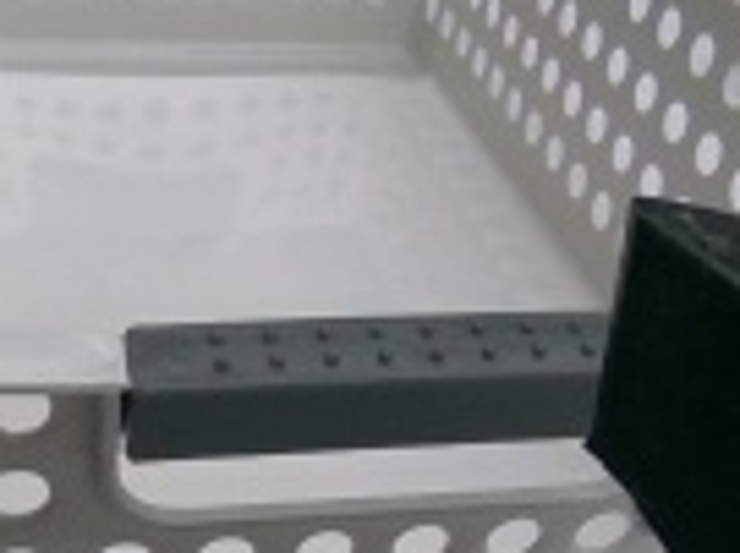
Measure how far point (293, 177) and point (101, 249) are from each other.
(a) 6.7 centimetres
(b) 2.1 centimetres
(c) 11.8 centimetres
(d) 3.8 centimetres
(a)
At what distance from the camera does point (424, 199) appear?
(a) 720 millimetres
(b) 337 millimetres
(b)
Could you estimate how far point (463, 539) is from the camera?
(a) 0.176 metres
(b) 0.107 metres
(a)
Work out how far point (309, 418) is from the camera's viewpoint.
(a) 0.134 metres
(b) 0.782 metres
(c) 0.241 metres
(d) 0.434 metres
(a)
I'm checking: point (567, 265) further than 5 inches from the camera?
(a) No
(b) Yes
(b)
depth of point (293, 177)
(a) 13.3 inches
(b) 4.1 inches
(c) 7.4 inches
(a)
